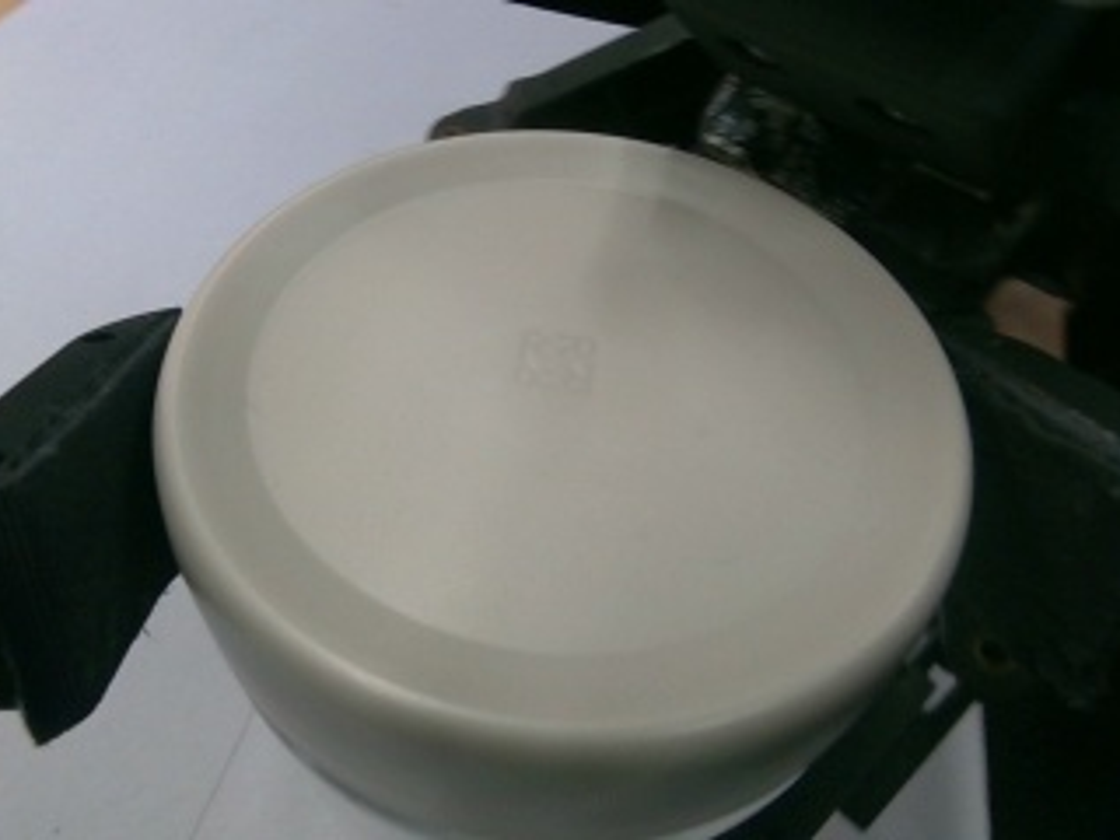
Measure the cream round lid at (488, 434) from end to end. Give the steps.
True span ≈ 7.9 cm
Endpoints: (159, 434), (964, 434)
Apparent span = 964 − 159 = 805 px
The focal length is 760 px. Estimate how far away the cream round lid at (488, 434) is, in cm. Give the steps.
Depth = focal length × true span / apparent span = 760 × 7.9 / 805 = 7.5 cm
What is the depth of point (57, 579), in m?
0.068
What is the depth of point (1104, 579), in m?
0.068
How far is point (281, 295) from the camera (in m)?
0.084
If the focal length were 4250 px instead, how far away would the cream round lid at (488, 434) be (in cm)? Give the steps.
Depth = focal length × true span / apparent span = 4250 × 7.9 / 805 = 41.7 cm
